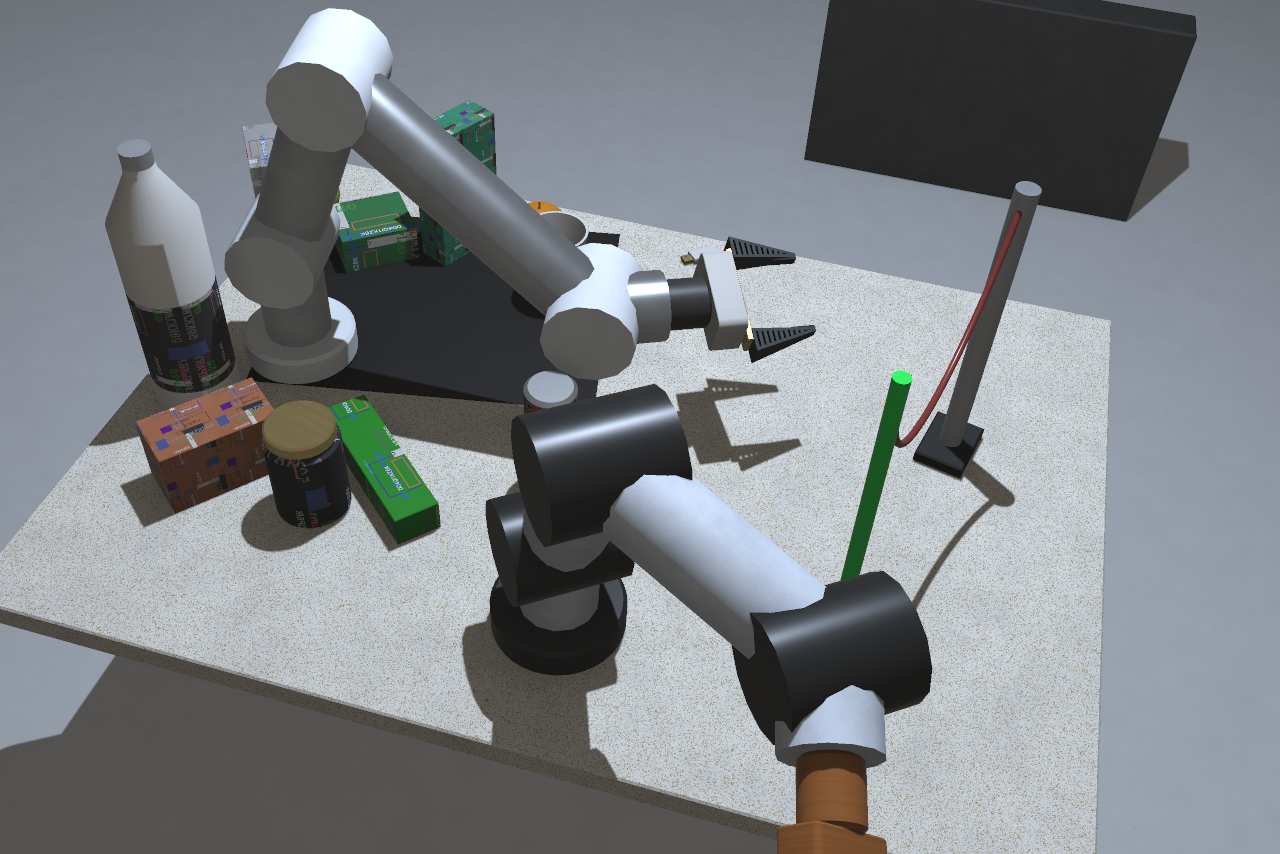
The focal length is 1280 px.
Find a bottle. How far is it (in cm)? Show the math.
Pixel: (169, 281)
Edge pixels: (122, 282), (210, 256)
Size in the image = sqrt((210 - 122)^2 + (282 - 256)^2) = 92 px
Physical size: about 8.7 cm
Distance = focal length * physical size / size in the image = 1280 * 8.7 / 92 = 121.0 cm
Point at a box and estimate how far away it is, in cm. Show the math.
Pixel: (385, 471)
Edge pixels: (359, 483), (404, 454)
Size in the image = sqrt((404 - 359)^2 + (483 - 454)^2) = 54 px
Physical size: about 5.3 cm
Distance = focal length * physical size / size in the image = 1280 * 5.3 / 54 = 125.6 cm
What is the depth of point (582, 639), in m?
1.156
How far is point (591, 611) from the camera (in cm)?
116.9
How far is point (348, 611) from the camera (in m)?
1.209
